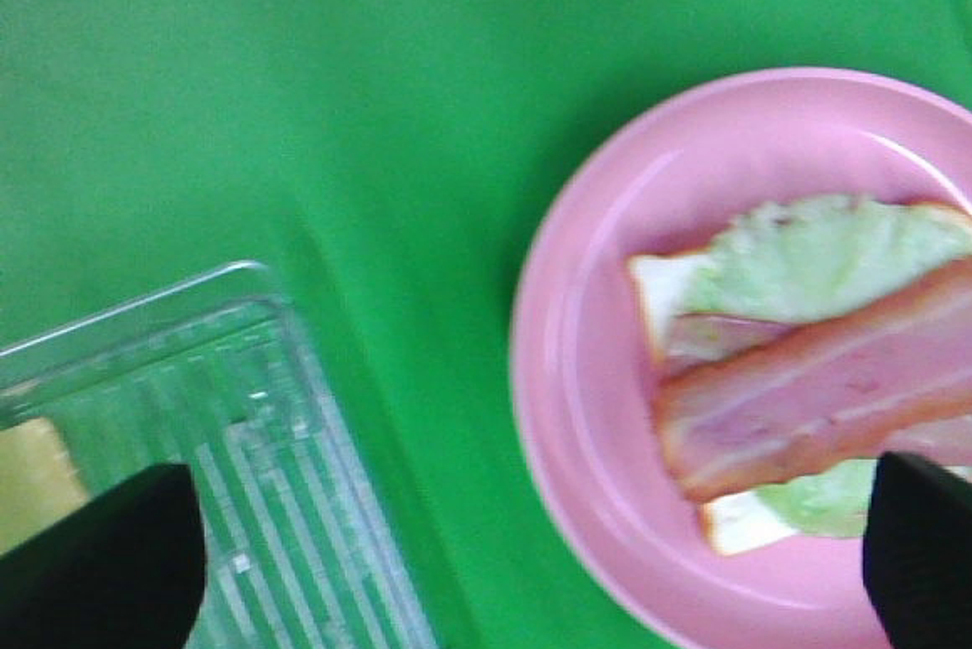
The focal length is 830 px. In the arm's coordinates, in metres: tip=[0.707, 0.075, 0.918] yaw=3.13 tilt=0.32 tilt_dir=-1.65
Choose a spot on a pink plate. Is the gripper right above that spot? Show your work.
Pink plate: at (780, 612)
Spot straight below the gripper: (513, 371)
Error right in the picture ≈ 0.098 m
Error up in the picture ≈ -0.088 m
Picture right, in the arm's axes = (cos(yaw), sin(yaw)) = (cos(3.13), sin(3.13)) = (-1.000, 0.012)
Picture up, in the arm's axes = (-sin(yaw), cos(yaw)) = (-0.012, -1.000)
Move = error right * picture right + error up * picture up = 0.098 * (-1.000, 0.012) + (-0.088) * (-0.012, -1.000) = (-0.097, 0.089) m
Goal = tip + move = (0.707, 0.075) + (-0.097, 0.089) = (0.610, 0.164) m
Distance to move = sqrt((-0.097)^2 + 0.089^2) = 0.132 m
Lined up (within 0.02 m)? 0.132 >= 0.02, so no
